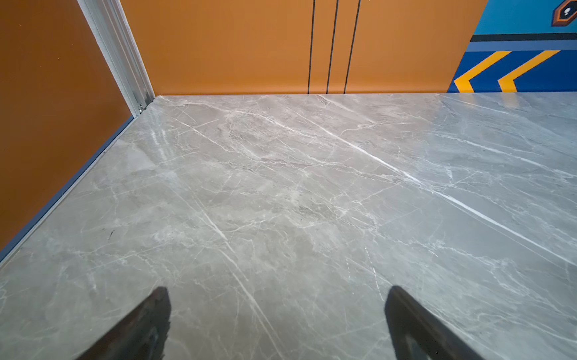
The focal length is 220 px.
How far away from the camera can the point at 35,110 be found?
0.868 ft

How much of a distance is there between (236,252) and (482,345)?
0.183 metres

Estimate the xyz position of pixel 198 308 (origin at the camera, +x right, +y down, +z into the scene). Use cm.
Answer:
(-6.7, 8.9, 16.7)

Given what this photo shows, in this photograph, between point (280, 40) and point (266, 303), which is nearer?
point (266, 303)

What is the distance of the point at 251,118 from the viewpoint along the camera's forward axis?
1.173 feet

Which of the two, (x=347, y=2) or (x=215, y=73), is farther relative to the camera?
(x=215, y=73)

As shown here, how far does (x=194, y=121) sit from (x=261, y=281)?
267 mm

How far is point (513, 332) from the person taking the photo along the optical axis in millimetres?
160

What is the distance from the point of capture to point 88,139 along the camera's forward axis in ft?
1.107

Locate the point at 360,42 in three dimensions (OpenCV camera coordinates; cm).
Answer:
(12.9, -23.3, 40.0)

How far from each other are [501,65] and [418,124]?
0.243m

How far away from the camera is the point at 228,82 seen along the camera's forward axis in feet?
1.458

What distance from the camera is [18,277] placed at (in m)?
0.180

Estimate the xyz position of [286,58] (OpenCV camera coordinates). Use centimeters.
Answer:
(-0.6, -21.7, 41.8)

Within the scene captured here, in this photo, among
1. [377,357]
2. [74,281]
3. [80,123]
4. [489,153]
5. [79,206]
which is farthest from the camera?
[80,123]

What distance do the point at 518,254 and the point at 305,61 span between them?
0.388m

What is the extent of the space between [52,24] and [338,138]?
0.405m

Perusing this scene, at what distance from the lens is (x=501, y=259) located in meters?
0.195

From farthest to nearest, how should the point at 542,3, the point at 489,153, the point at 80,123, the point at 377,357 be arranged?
1. the point at 542,3
2. the point at 80,123
3. the point at 489,153
4. the point at 377,357

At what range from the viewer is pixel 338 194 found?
0.805ft

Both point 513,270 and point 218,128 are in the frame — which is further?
point 218,128

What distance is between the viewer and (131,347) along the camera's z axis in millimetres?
69

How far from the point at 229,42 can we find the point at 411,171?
1.192ft
